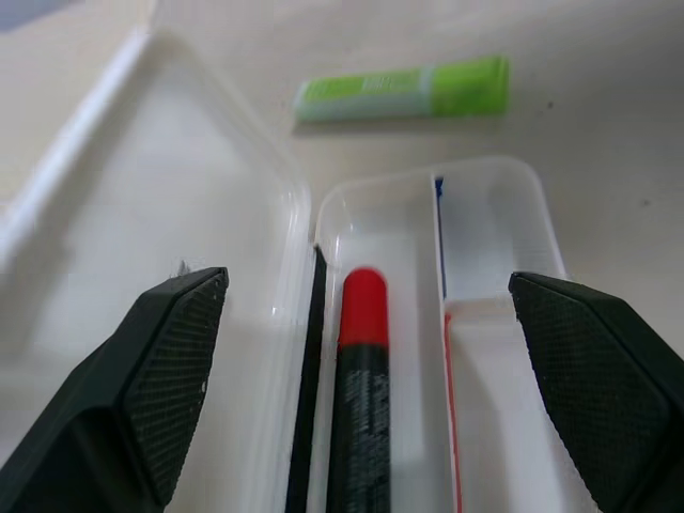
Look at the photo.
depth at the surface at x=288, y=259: 17.7 cm
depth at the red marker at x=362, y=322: 15.2 cm
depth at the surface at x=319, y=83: 26.1 cm
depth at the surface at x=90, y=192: 9.8 cm
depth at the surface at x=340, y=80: 25.4 cm
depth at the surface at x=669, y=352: 6.3 cm
